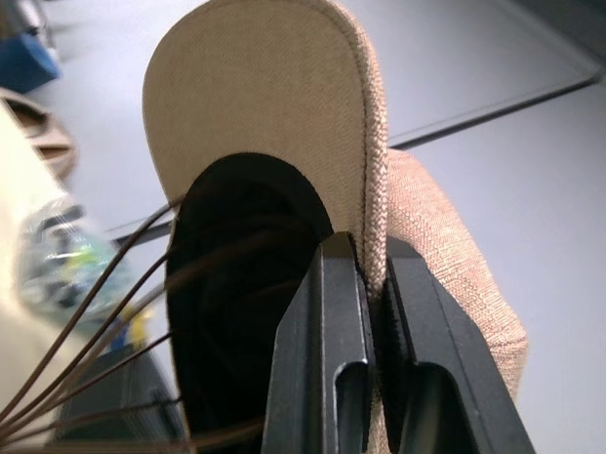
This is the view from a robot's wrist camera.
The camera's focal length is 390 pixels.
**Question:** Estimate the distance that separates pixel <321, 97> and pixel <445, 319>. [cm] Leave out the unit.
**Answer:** 6.6

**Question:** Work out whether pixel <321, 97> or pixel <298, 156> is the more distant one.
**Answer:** pixel <298, 156>

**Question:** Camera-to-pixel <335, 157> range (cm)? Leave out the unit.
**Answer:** 10.4

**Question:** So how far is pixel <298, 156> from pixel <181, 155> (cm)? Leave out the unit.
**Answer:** 7.2

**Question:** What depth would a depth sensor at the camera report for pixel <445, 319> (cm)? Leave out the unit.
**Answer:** 6.7

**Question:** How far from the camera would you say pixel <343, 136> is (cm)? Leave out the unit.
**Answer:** 9.7

